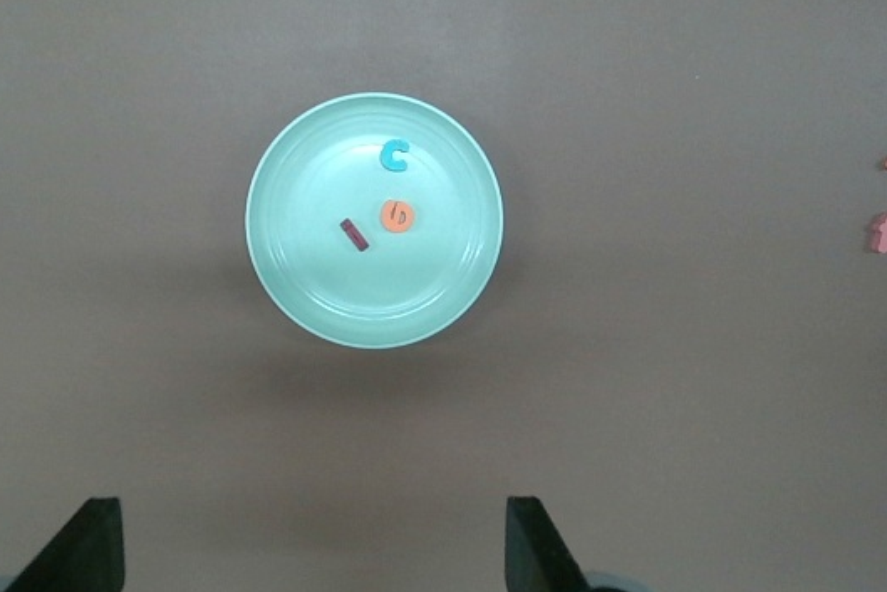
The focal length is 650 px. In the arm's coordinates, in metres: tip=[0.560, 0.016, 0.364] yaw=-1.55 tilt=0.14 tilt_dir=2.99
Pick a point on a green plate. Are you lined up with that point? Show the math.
Green plate: pixel (302, 284)
Going straight down, the gripper lands at: (355, 242)
Offset right in the image ≈ -0.043 m
Offset up in the image ≈ -0.032 m
Image right, in the arm's axes = (cos(yaw), sin(yaw)) = (cos(-1.55), sin(-1.55)) = (0.021, -1.000)
Image up, in the arm's axes = (-sin(yaw), cos(yaw)) = (1.000, 0.021)
Move = offset right × image right + offset up × image up = -0.043 × (0.021, -1.000) + (-0.032) × (1.000, 0.021) = (-0.033, 0.042) m
Target = tip + move = (0.560, 0.016) + (-0.033, 0.042) = (0.527, 0.058) m
Distance to move = √((-0.033)² + 0.042²) = 0.053 m
Lined up (within 0.02 m)? 0.053 ≥ 0.02, so no
